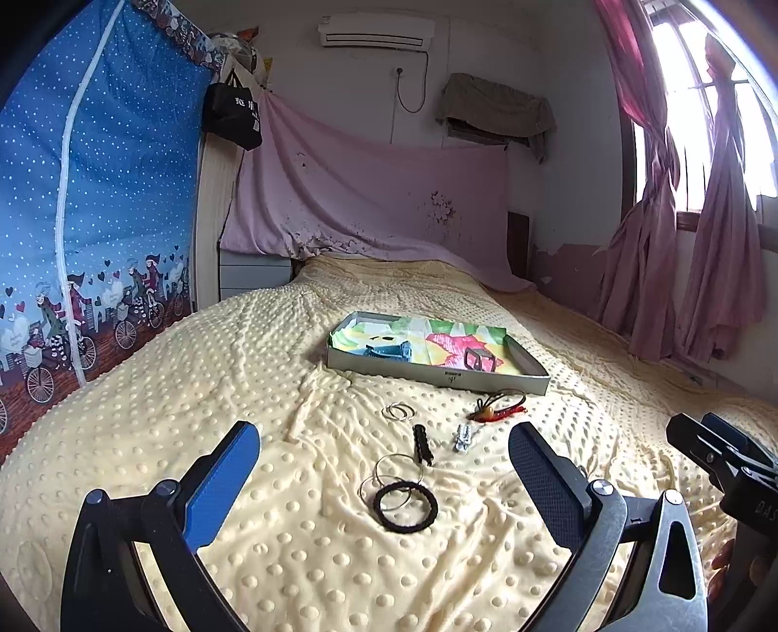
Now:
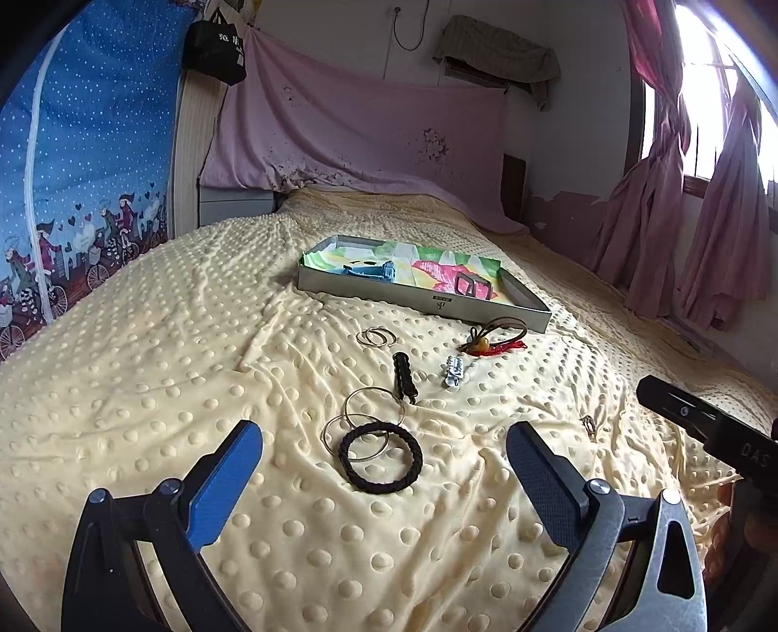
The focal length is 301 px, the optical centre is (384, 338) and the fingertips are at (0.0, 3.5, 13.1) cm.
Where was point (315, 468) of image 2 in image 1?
[356, 516]
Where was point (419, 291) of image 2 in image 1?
[433, 368]
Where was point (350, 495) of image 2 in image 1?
[383, 534]
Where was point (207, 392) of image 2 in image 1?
[263, 459]
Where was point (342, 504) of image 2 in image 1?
[377, 541]
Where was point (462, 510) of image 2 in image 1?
[468, 544]
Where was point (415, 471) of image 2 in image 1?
[432, 517]
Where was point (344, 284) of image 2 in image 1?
[367, 364]
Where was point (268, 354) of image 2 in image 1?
[310, 427]
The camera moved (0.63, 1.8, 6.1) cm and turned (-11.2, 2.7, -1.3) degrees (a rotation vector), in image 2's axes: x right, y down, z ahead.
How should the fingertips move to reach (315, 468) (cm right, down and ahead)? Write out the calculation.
Match in image 1: (356, 516)
Lens distortion: large, but it has little effect on this depth
Corrected for the turn = (356, 516) rotated by (11.2, -2.7, 1.3) degrees = (342, 444)
Disparity in x = 342 − 315 = 27 px
Pixels from centre = 342 − 384 = -42 px
Depth = (focal length × move right − pixels from centre × move ahead) / disparity = (301 × 0.63 − (-42) × 6.1) / 27 = (189.63 − (-256.2)) / 27 = 445.83 / 27 = 16.5 cm
Right of the camera ≈ -4.1 cm
Down from the camera ≈ 7.8 cm
Offset = (right, down, depth) − fingertips = (-4.1, 7.8, 16.5) − (0.0, 3.5, 13.1) = (-4.1, 4.3, 3.4) cm
Between the fingers? no
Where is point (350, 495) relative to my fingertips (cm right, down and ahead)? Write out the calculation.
Match in image 1: (383, 534)
Lens distortion: too large to triangulate
Depth by eye ≈ 15.0 cm
Right of the camera ≈ -1.9 cm
Down from the camera ≈ 8.7 cm
Offset = (right, down, depth) − fingertips = (-1.9, 8.7, 15.0) − (0.0, 3.5, 13.1) = (-1.9, 5.2, 1.9) cm
Between the fingers? no
